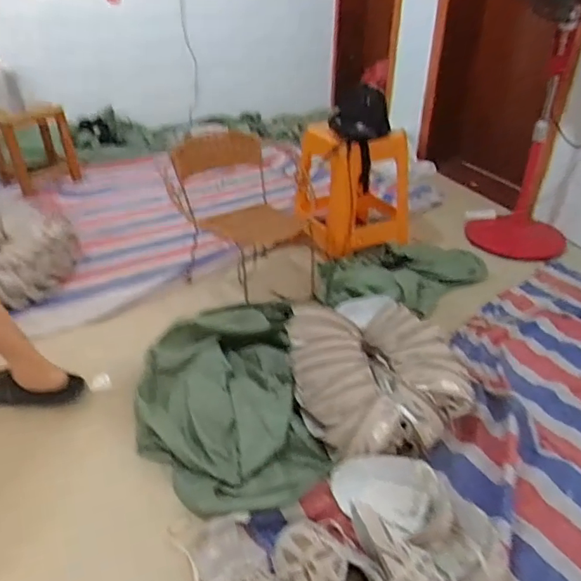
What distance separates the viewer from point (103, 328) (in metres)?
1.57

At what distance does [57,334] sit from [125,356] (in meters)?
0.21

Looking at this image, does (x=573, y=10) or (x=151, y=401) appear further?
(x=573, y=10)

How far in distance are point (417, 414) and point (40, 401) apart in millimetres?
944

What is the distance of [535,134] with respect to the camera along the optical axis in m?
1.77

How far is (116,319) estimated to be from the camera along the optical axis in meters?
1.60

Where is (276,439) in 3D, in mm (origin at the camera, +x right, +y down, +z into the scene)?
(-32, 337, 1109)

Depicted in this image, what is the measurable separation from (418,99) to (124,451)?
228.7 cm

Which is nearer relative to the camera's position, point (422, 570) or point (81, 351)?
point (422, 570)

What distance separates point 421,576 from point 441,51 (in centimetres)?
228.7

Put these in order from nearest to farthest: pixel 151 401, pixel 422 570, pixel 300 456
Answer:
pixel 422 570, pixel 300 456, pixel 151 401

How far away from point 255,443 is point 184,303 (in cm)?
70.8

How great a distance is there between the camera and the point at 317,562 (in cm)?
82.7

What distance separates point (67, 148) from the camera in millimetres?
2474

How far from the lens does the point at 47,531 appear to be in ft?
3.54

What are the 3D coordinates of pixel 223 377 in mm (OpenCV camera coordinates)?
(-172, 222, 1255)

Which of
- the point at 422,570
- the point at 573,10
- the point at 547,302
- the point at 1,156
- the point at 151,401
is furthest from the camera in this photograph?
the point at 1,156

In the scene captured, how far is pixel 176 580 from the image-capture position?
3.033 feet

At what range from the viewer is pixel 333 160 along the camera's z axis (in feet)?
5.33

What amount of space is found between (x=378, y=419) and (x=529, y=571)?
386 millimetres

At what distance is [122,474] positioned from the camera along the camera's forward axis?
3.652 feet

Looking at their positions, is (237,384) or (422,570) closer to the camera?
(422,570)

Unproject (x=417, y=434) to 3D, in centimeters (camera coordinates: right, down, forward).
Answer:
(28.5, 32.4, 109.7)
